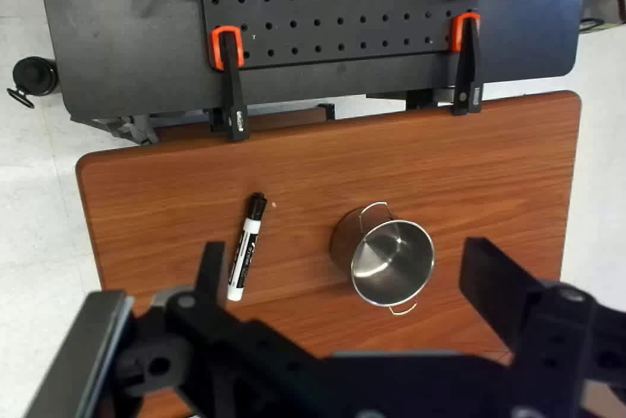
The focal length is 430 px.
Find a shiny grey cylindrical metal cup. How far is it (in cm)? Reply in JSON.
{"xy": [382, 246], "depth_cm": 52.7}
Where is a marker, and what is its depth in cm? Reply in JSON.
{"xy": [248, 241], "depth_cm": 47.5}
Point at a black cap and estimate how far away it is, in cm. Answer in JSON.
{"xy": [259, 200], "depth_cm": 46.2}
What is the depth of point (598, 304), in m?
0.114
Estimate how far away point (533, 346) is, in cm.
8.9
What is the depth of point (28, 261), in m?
1.193
